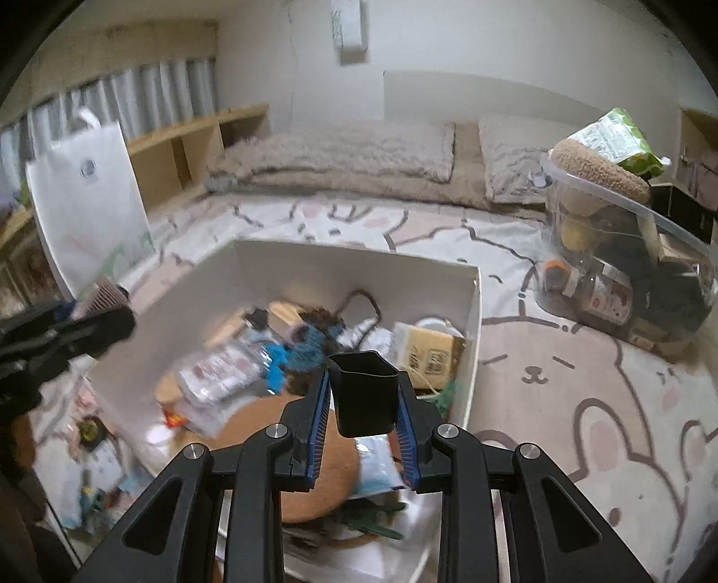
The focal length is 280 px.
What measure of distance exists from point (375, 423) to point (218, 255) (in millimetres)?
306

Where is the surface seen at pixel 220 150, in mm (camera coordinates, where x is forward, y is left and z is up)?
(853, 554, 620)

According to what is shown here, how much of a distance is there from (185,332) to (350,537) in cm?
28.2

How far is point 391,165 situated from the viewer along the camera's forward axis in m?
0.68

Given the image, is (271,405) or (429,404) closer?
(429,404)

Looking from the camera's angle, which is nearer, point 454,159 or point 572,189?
point 572,189

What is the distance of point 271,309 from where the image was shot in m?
0.34

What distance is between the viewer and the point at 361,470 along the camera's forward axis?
0.520 feet

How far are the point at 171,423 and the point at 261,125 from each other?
136.1cm

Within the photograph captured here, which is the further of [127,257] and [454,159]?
[454,159]

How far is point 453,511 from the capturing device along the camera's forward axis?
4.8 cm

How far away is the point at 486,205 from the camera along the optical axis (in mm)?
624

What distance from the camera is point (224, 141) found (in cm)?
105.2

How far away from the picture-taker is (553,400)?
23.9cm

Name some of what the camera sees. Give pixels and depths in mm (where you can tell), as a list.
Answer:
- brown roll (106, 296)
- white paper bag (90, 197)
- white box (359, 262): 286 mm
- small black cup-shaped cap (364, 393): 103 mm

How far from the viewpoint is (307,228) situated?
572 mm

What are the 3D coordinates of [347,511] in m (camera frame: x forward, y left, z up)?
(0.164, 0.011, -0.149)

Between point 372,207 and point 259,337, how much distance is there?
425 millimetres
